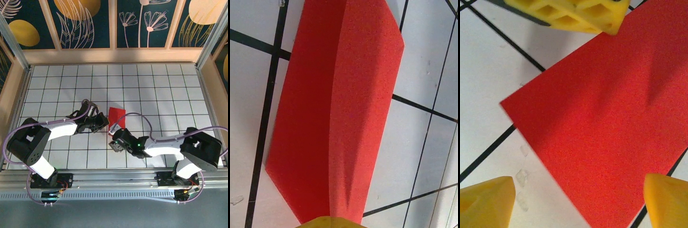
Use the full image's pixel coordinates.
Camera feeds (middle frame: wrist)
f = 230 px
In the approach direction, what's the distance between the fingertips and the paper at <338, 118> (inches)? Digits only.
2.1
